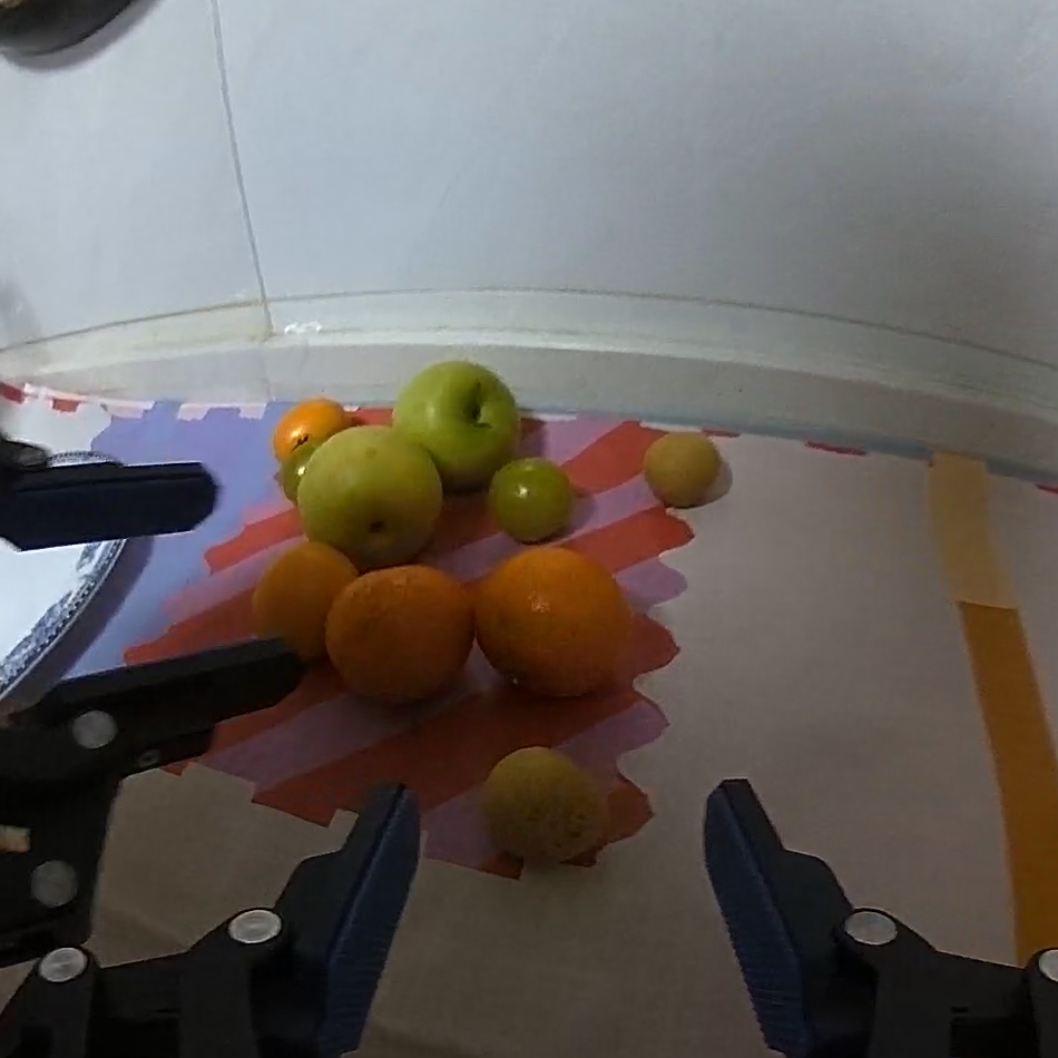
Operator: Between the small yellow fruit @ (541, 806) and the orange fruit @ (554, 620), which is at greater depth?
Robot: the orange fruit
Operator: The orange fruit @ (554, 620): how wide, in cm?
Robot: 3.9 cm
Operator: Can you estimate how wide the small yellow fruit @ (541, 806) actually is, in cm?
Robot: 2.6 cm
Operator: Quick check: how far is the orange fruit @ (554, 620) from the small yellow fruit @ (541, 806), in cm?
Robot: 4.7 cm
